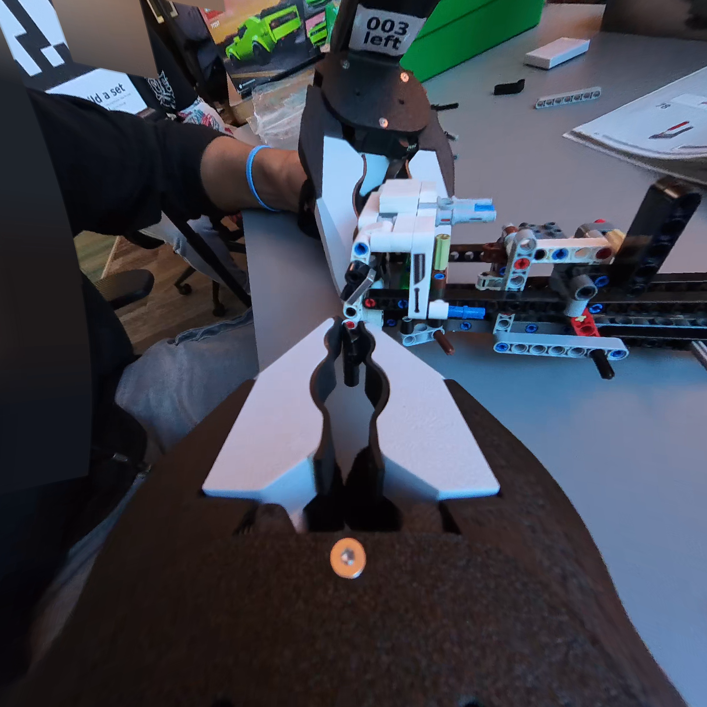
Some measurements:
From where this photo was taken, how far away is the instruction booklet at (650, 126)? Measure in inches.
Looking through the camera, the instruction booklet at (650, 126) is about 9.6in away.

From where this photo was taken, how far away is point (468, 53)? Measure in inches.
Looking through the camera, point (468, 53) is about 17.6in away.

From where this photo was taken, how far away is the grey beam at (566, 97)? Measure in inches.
Looking through the camera, the grey beam at (566, 97) is about 11.9in away.

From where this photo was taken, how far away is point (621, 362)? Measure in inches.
Looking through the camera, point (621, 362) is about 6.1in away.

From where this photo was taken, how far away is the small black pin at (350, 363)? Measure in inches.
Looking through the camera, the small black pin at (350, 363) is about 5.5in away.

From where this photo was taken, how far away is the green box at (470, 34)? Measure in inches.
Looking through the camera, the green box at (470, 34) is about 16.9in away.

